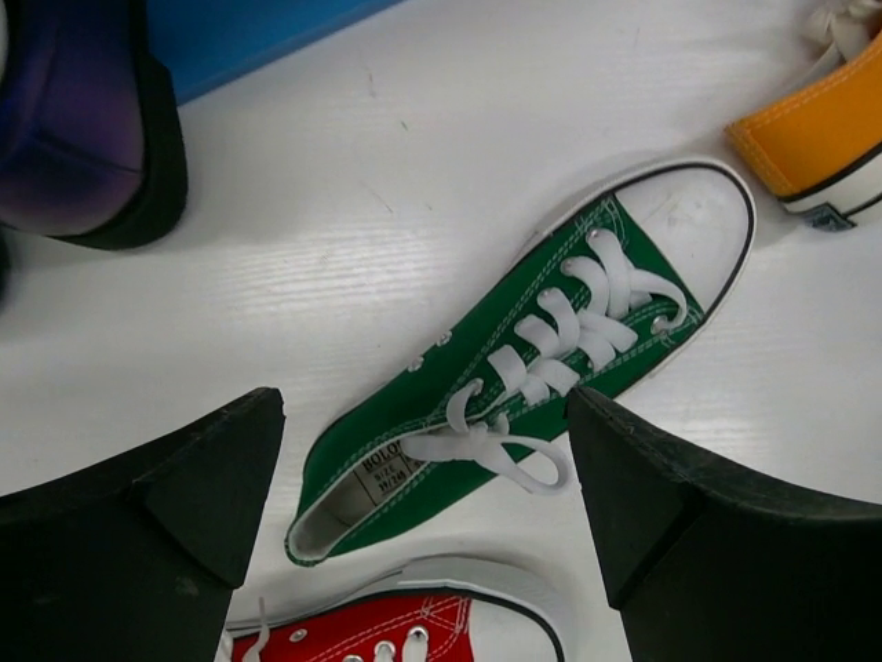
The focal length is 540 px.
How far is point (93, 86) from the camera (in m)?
0.202
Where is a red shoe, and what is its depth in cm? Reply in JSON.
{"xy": [443, 610], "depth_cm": 25.8}
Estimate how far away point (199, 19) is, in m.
0.267
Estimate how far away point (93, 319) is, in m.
0.284
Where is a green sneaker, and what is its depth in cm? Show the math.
Location: (611, 288)
Opposite edges: (345, 552), (741, 180)
Size in the image = √((741 − 345)² + (552 − 180)²) = 543 px
Real size ≈ 24.2 cm
Depth = focal length × real size / size in the image = 540 × 24.2 / 543 = 24.1 cm
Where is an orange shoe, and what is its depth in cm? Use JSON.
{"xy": [813, 144], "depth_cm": 22.8}
